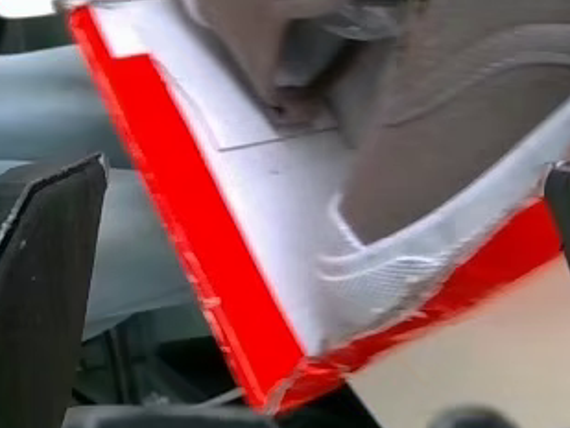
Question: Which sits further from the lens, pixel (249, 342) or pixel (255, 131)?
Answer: pixel (255, 131)

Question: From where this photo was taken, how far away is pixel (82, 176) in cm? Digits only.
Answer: 9.2

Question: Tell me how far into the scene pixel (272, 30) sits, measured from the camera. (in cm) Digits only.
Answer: 19.8

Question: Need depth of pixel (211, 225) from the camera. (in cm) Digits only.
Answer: 21.0

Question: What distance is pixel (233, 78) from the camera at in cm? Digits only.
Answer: 24.0

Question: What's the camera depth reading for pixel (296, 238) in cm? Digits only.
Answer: 21.6

